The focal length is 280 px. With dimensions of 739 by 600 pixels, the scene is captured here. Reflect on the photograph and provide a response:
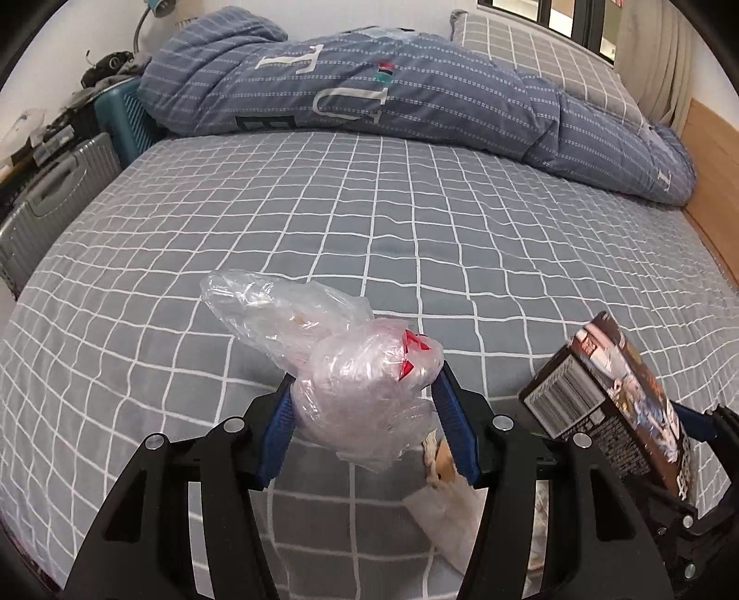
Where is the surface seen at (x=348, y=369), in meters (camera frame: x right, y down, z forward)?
(-0.006, 0.020, 0.083)

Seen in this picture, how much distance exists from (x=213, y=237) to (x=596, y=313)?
1.485ft

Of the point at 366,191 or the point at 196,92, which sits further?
the point at 196,92

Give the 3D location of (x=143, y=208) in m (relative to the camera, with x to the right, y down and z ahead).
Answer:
(-0.372, -0.158, 0.345)

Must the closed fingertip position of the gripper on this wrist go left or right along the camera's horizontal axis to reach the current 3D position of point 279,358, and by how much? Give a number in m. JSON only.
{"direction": "left", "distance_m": 0.030}

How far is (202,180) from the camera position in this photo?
0.40m

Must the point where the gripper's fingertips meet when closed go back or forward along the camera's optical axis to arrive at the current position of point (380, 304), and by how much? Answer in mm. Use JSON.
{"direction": "forward", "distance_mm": 109}

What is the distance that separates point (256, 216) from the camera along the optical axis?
0.33 meters

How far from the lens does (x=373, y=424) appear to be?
8.7cm

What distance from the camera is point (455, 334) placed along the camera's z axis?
22.3cm

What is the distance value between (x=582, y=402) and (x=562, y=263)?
27.2 centimetres

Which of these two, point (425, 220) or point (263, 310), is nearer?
point (263, 310)

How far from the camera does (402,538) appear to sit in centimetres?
12.3

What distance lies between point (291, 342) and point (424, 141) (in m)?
0.59

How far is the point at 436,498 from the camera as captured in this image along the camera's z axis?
0.458 feet

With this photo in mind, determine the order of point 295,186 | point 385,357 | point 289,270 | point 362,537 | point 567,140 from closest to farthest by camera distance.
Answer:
point 385,357 < point 362,537 < point 289,270 < point 295,186 < point 567,140

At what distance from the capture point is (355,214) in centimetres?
33.2

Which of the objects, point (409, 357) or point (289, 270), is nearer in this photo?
point (409, 357)

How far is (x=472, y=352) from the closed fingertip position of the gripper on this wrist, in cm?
11.6

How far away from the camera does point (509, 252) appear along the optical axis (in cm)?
30.6

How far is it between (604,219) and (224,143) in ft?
2.78

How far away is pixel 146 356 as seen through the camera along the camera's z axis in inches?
7.38

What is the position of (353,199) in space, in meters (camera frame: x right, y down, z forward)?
(-0.018, -0.138, 0.358)

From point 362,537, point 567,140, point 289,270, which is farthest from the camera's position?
point 567,140

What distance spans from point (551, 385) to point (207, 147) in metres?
0.72

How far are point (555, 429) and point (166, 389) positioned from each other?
0.846ft

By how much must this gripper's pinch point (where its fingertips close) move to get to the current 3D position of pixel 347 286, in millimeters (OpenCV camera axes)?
(-17, -50, 121)
